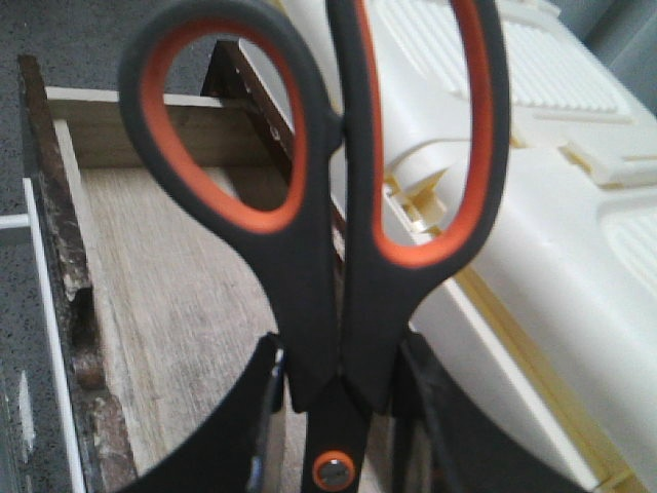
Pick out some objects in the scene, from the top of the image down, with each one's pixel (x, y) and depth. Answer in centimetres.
metal rod: [13, 228], 21.5 cm
wooden box: [159, 317], 25.3 cm
white plastic case: [551, 329], 15.3 cm
metal rod: [61, 383], 17.2 cm

